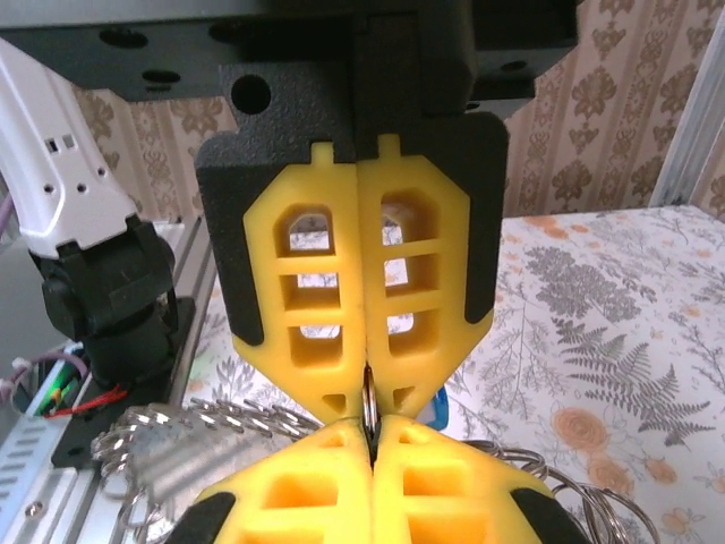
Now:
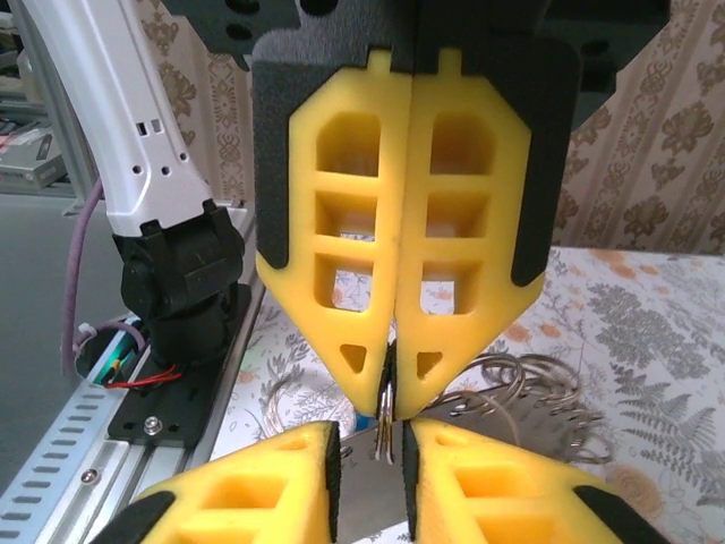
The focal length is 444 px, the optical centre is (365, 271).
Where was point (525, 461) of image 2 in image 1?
on the gripper
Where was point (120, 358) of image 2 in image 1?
[61, 388]
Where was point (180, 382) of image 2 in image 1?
[127, 400]
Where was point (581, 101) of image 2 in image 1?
moved
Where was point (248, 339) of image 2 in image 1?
[195, 348]
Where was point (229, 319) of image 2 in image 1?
[172, 330]
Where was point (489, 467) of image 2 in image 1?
on the gripper
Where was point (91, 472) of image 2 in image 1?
[36, 505]
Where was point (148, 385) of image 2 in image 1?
[93, 408]
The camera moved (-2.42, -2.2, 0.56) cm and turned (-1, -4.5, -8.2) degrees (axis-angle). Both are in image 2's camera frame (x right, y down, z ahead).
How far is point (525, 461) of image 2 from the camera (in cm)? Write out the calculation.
Match in image 1: it moves with the camera, so can't triangulate
Depth by eye ~ 7.0 cm
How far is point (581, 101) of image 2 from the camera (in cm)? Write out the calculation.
Match in image 1: it moved, so can't triangulate
Depth by eye ~ 10.7 cm
